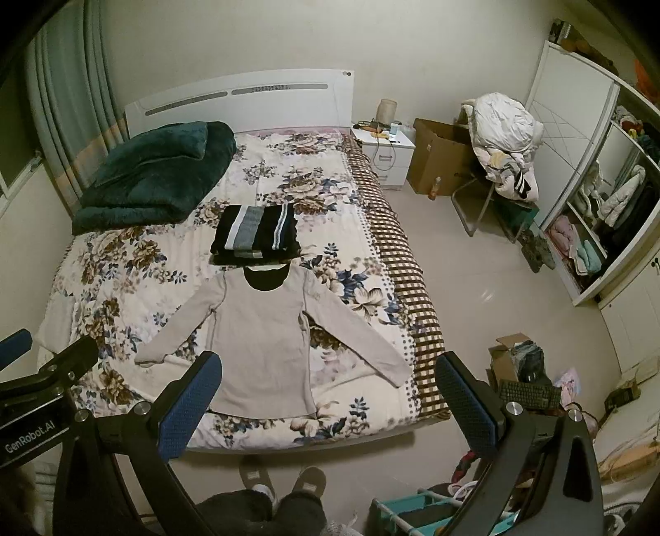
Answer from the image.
Camera distance of the point at <236, 332>? Answer in a sentence. In this image, the depth of the point at <236, 332> is roughly 2.3 feet.
Does the point at <220, 242> or the point at <466, 166> sit farther from the camera? Answer in a sentence. In this photo, of the point at <220, 242> and the point at <466, 166>, the more distant one is the point at <466, 166>.
Compute the depth of the point at <303, 149> in camera coordinates. Answer in a sentence. The photo places the point at <303, 149> at a depth of 4.5 feet.
